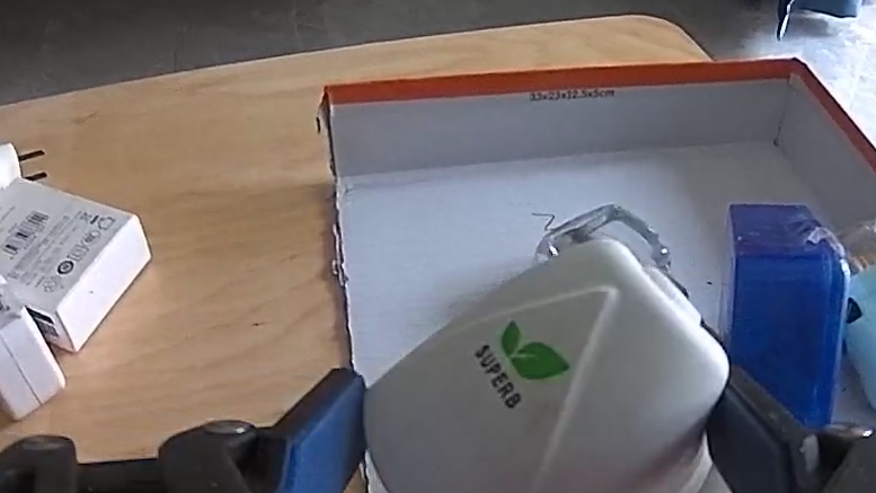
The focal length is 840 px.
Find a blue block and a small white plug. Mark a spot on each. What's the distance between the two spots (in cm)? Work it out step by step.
Blue block: at (780, 307), depth ≈ 23.5 cm
Small white plug: at (2, 358), depth ≈ 25.1 cm
Difference across the image ≈ 26.1 cm
Depth difference = 25.1 - 23.5 = 1.6 cm
Distance = √(difference across the image² + depth difference²) = √(26.1² + 1.6²) = 26.1 cm
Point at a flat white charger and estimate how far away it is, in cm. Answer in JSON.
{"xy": [59, 256], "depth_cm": 29.9}
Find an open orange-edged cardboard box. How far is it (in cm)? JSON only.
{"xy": [566, 149], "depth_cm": 40.1}
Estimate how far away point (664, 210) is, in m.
0.381
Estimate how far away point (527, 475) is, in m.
0.127
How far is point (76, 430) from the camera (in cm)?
27.1
